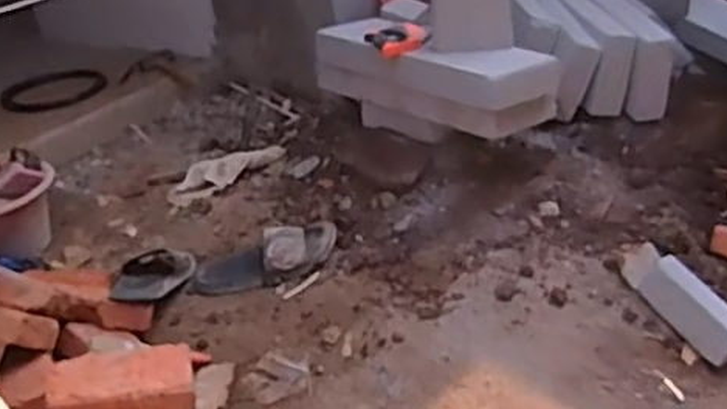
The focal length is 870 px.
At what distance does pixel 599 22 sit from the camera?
1.865 metres

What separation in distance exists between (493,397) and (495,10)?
0.785 m

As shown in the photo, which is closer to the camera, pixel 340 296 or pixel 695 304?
pixel 695 304

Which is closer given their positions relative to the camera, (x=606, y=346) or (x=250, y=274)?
(x=606, y=346)

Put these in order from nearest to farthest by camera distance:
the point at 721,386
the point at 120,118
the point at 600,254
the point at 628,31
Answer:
1. the point at 721,386
2. the point at 600,254
3. the point at 628,31
4. the point at 120,118

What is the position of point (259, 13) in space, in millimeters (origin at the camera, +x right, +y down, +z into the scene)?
(-271, -502, 2275)

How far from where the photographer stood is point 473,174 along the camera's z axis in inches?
70.24

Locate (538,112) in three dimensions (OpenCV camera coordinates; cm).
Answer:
(34.7, -18.2, 169.3)

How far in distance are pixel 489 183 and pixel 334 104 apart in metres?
0.539

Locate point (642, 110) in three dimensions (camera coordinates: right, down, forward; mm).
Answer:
(612, -205, 1861)

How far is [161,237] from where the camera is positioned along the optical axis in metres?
1.891

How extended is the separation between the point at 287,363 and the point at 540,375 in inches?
16.70

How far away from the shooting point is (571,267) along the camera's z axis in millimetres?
1569

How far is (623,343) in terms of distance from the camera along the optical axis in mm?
1426

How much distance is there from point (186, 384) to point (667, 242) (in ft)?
3.018

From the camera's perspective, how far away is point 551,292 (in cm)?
152.0

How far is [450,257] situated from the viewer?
164.1cm

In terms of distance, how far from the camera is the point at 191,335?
159.4 cm

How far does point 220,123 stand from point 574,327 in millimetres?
1184

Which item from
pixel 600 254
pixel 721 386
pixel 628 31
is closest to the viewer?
pixel 721 386

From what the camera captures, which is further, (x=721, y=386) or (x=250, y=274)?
(x=250, y=274)

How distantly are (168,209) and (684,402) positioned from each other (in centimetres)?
115.2

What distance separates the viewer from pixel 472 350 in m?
1.454
